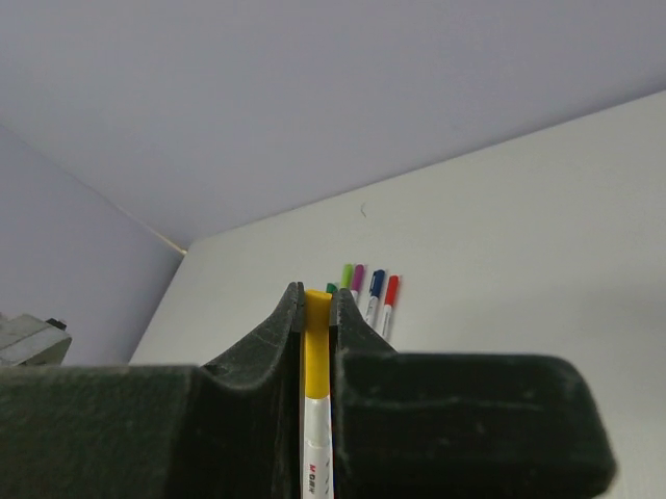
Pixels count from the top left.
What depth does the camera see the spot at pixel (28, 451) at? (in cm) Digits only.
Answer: 3.0
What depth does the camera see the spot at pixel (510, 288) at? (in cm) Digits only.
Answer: 42.6
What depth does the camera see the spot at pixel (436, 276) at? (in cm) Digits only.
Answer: 49.1
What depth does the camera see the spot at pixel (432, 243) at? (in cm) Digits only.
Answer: 52.5
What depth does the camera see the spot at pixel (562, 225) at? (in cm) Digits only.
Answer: 43.6
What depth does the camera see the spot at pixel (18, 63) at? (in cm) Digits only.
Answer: 60.9
